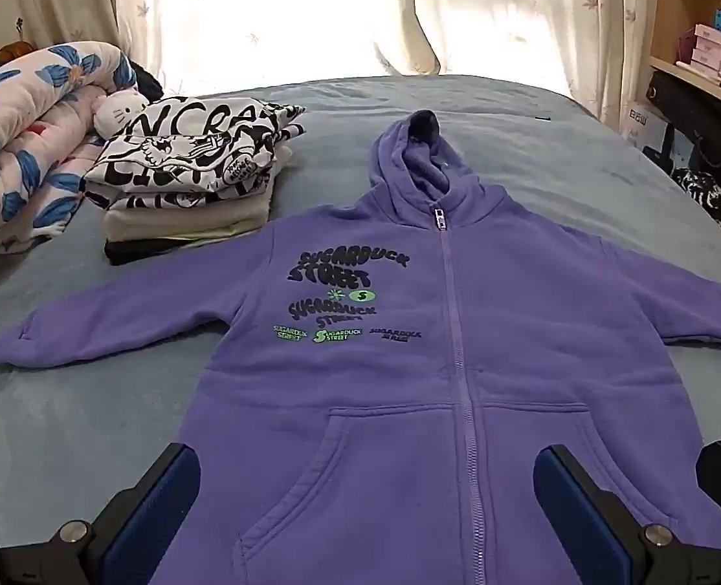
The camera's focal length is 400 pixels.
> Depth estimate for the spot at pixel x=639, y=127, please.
Around 1146 mm.
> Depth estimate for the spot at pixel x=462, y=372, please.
Around 360 mm.
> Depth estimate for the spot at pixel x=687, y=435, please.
Around 276 mm.
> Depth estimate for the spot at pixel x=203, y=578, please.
Around 212 mm.
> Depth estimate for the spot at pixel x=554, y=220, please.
Around 569 mm.
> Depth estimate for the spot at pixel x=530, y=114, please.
Around 941 mm.
